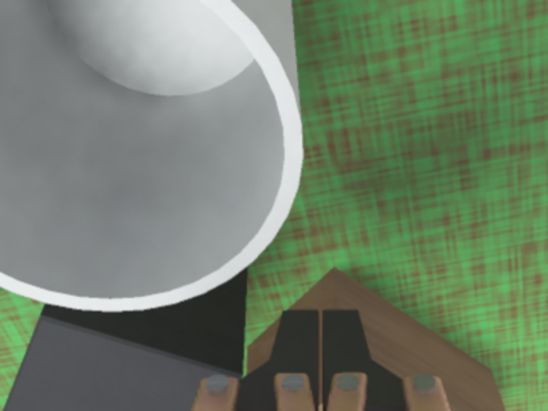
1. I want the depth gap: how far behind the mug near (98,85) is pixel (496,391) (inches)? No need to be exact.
3
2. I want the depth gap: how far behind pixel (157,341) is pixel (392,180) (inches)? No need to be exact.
2
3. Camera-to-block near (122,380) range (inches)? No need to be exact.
7
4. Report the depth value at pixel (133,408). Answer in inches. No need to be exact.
8
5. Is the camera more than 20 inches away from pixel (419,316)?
no
